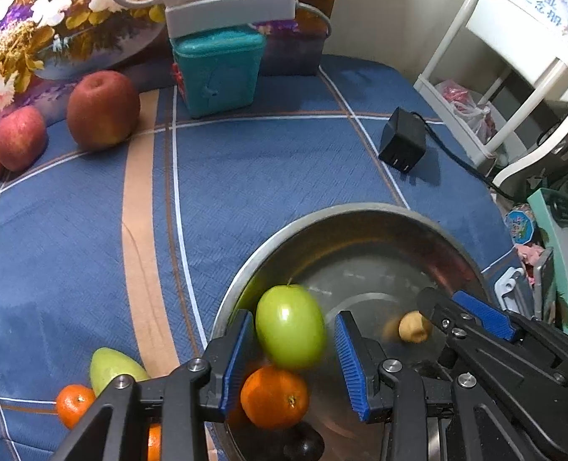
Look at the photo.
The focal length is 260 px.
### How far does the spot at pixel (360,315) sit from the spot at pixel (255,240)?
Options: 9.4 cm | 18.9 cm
9.4 cm

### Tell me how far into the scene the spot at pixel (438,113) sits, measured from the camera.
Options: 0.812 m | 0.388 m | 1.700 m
0.388 m

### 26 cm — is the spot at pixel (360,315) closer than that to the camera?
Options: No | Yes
Yes

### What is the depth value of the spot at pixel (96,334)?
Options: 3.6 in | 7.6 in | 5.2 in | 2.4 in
5.2 in

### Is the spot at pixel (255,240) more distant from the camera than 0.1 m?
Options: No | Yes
Yes

